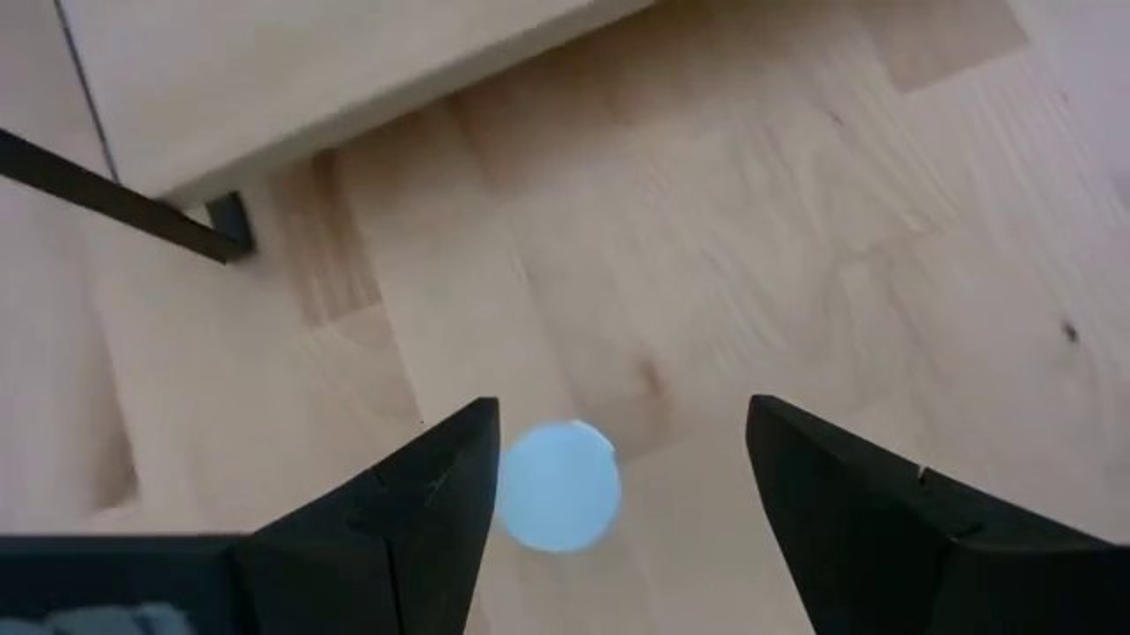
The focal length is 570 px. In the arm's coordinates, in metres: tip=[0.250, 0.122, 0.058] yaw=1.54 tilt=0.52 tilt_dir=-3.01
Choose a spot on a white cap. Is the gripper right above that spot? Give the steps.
White cap: at (557, 489)
Spot straight below the gripper: (622, 414)
Offset right in the image ≈ -0.014 m
Offset up in the image ≈ -0.015 m
Image right, in the arm's axes = (cos(yaw), sin(yaw)) = (cos(1.54), sin(1.54)) = (0.031, 1.000)
Image up, in the arm's axes = (-sin(yaw), cos(yaw)) = (-1.000, 0.031)
Move = offset right · image right + offset up · image up = -0.014 · (0.031, 1.000) + (-0.015) · (-1.000, 0.031) = (0.015, -0.014) m
Target = tip + move = (0.250, 0.122) + (0.015, -0.014) = (0.265, 0.108) m
Length of the move = √(0.015² + (-0.014)²) = 0.021 m
Lined up (within 0.02 m)? 0.021 ≥ 0.02, so no
